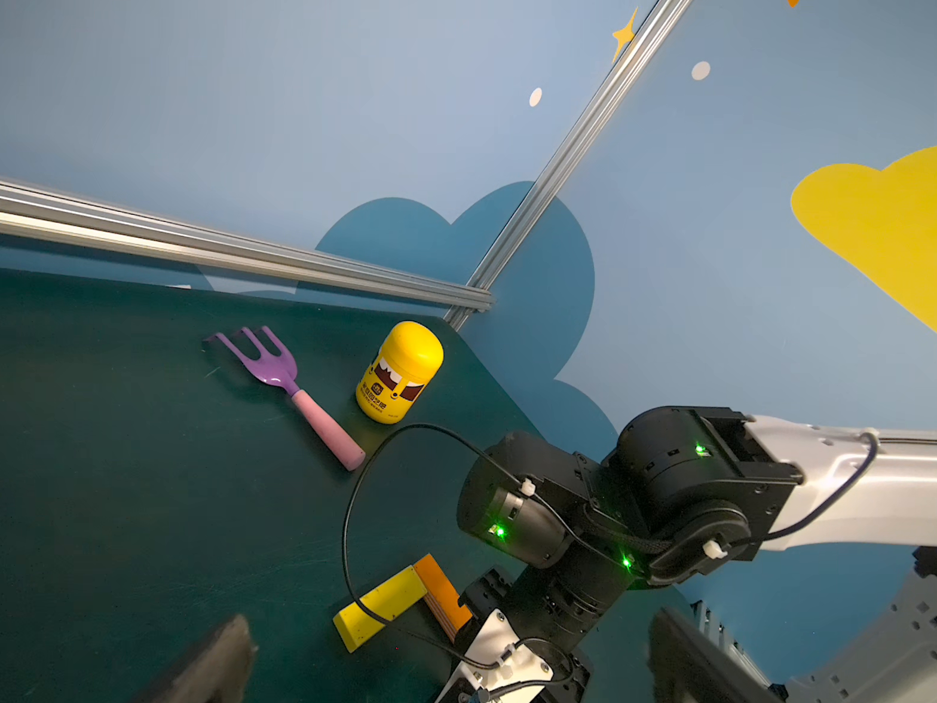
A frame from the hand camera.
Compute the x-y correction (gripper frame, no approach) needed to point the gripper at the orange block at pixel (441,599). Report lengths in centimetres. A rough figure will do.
1 cm to the left and 24 cm down

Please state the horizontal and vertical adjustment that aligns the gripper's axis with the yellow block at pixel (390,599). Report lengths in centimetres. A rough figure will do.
5 cm to the left and 22 cm down

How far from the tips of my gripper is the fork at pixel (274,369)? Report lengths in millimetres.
Approximately 384 mm

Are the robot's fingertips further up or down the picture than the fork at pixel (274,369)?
Down

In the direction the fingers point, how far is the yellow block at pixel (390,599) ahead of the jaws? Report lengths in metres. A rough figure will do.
Approximately 0.16 m

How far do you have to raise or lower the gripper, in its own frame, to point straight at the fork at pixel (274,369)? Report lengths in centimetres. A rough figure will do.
9 cm down

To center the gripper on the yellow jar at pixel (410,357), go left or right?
Left

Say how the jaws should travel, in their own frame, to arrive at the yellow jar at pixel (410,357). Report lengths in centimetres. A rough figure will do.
4 cm to the left, 9 cm down and 35 cm forward

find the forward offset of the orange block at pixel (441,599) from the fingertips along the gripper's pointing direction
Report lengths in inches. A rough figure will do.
Approximately 7 in

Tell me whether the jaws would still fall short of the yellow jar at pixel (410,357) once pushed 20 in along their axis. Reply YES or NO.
NO

